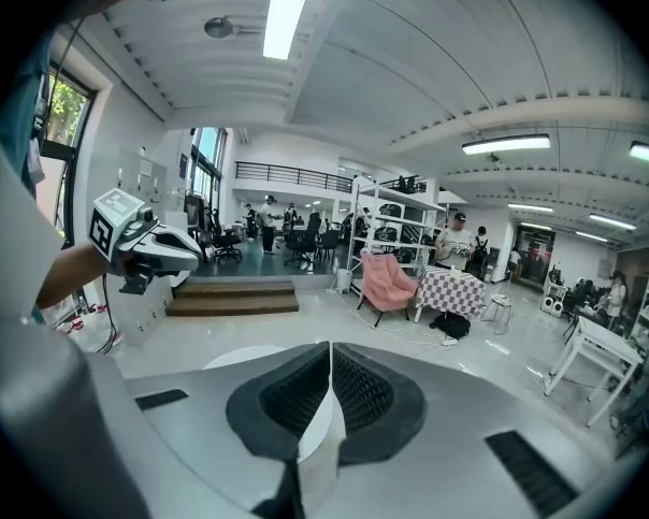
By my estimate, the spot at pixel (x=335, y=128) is 2.59 m from the camera.
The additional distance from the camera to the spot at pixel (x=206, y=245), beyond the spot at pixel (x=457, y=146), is 1.40 m.
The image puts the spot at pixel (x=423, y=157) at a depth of 3.10 m.
